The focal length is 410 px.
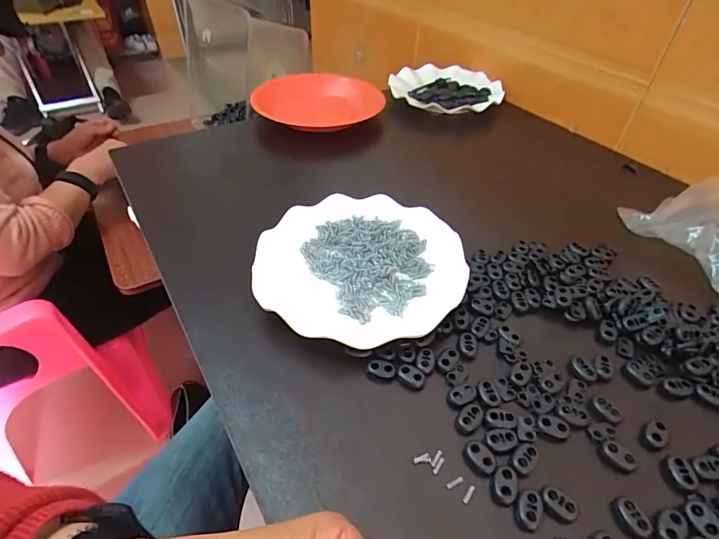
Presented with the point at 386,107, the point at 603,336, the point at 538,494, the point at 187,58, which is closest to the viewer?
the point at 538,494

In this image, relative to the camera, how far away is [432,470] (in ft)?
0.855

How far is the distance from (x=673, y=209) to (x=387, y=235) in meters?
0.294

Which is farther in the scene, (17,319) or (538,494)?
(17,319)

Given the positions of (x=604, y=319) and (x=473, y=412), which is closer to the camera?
(x=473, y=412)

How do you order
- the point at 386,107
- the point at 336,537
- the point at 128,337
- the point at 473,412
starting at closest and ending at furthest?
the point at 336,537, the point at 473,412, the point at 386,107, the point at 128,337

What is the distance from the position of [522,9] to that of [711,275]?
594 mm

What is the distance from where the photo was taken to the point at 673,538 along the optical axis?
0.757 feet

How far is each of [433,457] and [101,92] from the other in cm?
238.0

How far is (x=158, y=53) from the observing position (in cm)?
235.5

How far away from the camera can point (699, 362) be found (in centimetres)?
30.7

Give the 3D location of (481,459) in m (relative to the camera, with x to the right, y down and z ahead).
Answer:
(0.077, 0.120, 0.260)

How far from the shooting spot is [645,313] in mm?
339

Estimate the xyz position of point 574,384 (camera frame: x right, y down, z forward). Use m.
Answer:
(0.158, 0.084, 0.303)

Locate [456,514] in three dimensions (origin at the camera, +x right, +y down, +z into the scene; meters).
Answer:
(0.057, 0.144, 0.243)

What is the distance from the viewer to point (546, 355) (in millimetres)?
323

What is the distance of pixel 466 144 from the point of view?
2.032 feet

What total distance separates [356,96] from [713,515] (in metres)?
0.609

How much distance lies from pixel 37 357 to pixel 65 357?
1.61 inches

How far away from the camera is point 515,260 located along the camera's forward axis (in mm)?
393

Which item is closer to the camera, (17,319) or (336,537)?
(336,537)

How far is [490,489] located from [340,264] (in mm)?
211

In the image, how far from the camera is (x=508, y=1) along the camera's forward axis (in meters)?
0.725
